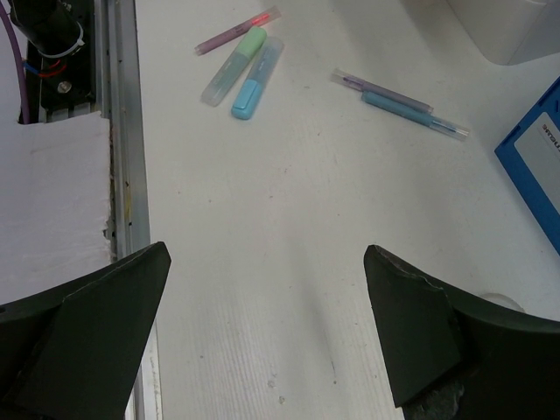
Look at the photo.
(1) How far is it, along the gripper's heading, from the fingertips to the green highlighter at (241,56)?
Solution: Looks like 32.8 centimeters.
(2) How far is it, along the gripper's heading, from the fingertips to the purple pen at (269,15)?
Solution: Looks like 40.1 centimeters.
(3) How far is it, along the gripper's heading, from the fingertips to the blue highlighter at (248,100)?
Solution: Looks like 26.5 centimeters.
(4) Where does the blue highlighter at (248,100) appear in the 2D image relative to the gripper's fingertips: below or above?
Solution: The blue highlighter at (248,100) appears above the gripper's fingertips in the 2D image.
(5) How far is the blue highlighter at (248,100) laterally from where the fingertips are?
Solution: From here, 3.2 centimeters left.
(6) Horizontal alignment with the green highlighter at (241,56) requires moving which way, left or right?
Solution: My answer: left.
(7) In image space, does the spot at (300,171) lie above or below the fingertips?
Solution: In the picture, the spot at (300,171) is above the fingertips.
